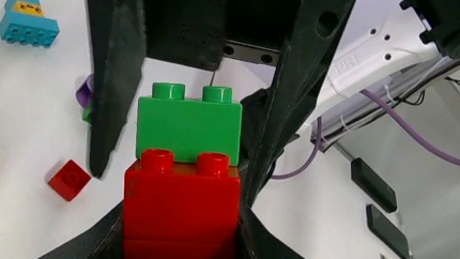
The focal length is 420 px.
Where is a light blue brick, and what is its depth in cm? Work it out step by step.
Position in the image: (28, 20)
Edge pixels: (26, 44), (31, 16)
Size in pixels = √((31 - 26)² + (44 - 16)²) = 28 px
Real size ≈ 3.4 cm
Distance from the camera = focal length · real size / size in pixels = 420 · 3.4 / 28 = 51.0 cm
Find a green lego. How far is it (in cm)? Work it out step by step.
Position in the image: (188, 122)
Edge pixels: (136, 120), (241, 127)
Size in pixels = √((241 - 136)² + (127 - 120)²) = 105 px
Real size ≈ 3.1 cm
Distance from the camera = focal length · real size / size in pixels = 420 · 3.1 / 105 = 12.4 cm
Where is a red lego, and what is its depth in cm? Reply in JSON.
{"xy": [180, 216], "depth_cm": 11.3}
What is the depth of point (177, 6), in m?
0.182
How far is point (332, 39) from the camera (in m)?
0.147
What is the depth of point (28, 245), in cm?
40.9
